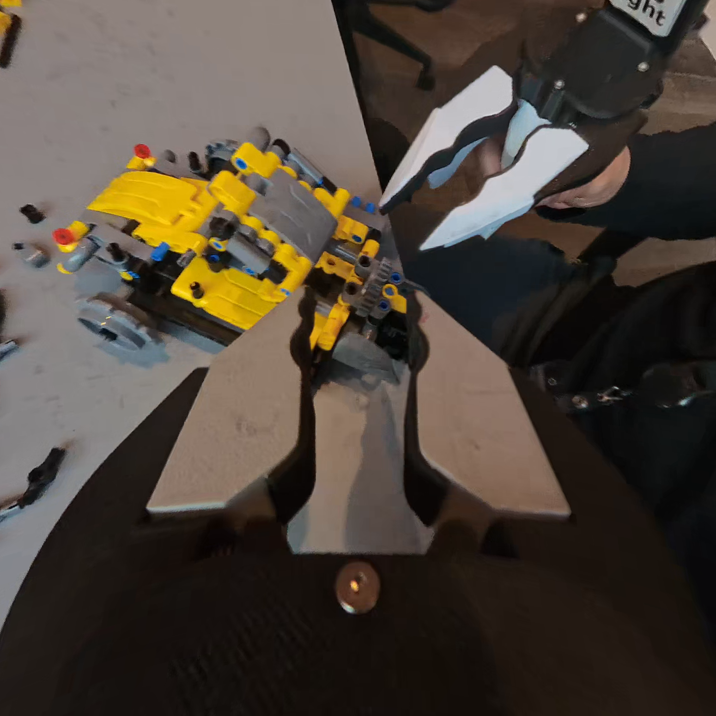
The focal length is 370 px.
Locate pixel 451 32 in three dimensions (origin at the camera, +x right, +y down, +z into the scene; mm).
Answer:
(376, -1324, 1378)

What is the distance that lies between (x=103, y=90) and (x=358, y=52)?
1372 millimetres

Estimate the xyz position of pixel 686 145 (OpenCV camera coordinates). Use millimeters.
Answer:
(251, -165, 268)

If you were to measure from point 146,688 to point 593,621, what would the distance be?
0.053 meters

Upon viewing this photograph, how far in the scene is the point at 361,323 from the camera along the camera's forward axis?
0.638ft

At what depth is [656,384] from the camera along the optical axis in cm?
23.1

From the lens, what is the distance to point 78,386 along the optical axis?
192 mm

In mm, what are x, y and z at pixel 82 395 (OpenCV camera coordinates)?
(-139, 16, 191)

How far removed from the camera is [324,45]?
0.964 feet

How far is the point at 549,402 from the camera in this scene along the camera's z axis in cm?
8.5

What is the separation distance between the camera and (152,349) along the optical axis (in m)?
0.204

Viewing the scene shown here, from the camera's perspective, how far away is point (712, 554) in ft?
0.659

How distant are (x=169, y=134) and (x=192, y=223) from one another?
0.432 ft

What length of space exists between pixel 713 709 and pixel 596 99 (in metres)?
0.235

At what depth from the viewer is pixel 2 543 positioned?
17.1cm

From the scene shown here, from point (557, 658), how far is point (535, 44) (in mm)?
260

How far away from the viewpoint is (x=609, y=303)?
33.2 centimetres
